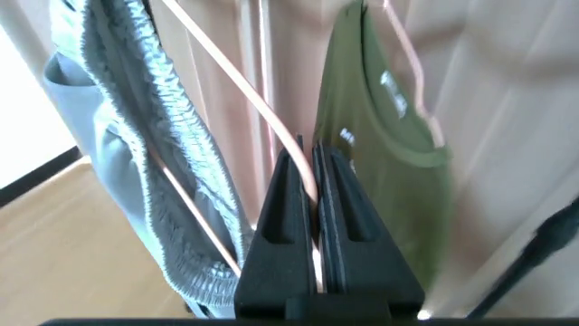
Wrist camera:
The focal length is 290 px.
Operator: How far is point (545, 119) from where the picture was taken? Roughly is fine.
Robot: About 17 inches
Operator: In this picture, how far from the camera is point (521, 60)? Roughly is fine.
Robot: About 16 inches
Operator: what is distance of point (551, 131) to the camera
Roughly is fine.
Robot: About 17 inches
